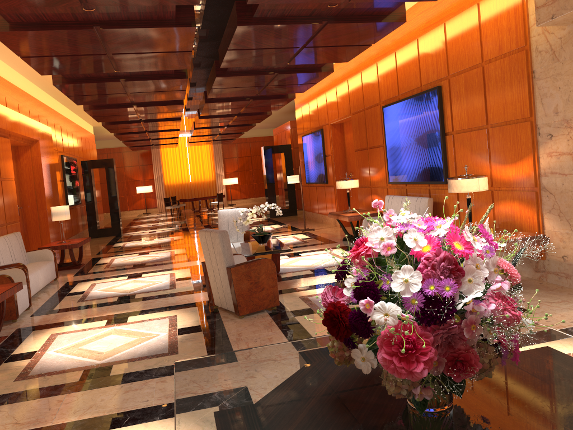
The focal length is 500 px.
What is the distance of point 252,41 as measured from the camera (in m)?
6.56

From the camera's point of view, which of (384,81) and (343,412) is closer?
(343,412)

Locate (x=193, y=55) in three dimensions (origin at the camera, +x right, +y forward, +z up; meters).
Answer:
(-1.97, 10.49, 2.95)

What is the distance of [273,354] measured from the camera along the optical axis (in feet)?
6.96

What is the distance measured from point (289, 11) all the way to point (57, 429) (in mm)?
4701

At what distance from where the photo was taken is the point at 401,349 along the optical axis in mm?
1293

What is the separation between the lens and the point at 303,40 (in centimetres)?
671

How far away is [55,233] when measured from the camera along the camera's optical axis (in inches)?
455

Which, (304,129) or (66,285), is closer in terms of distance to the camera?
(66,285)

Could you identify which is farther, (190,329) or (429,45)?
(429,45)

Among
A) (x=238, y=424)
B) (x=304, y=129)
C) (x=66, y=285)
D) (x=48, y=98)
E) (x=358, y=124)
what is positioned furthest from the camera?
(x=304, y=129)

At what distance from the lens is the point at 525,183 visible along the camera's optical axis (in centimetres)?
578

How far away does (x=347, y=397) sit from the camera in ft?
5.47

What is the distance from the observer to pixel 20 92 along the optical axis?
1058 centimetres

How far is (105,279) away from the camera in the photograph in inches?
331

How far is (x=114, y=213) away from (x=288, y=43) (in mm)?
11042

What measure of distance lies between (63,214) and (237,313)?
597cm

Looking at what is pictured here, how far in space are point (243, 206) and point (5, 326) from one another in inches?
781

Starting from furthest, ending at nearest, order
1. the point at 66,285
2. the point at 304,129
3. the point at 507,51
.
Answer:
the point at 304,129
the point at 66,285
the point at 507,51

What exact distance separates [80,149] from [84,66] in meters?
10.8

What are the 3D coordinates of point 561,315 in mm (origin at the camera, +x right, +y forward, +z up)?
(2491, 4491, -1089)

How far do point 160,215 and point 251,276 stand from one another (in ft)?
66.2

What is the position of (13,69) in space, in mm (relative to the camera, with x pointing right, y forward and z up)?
(-5673, 10312, 2607)
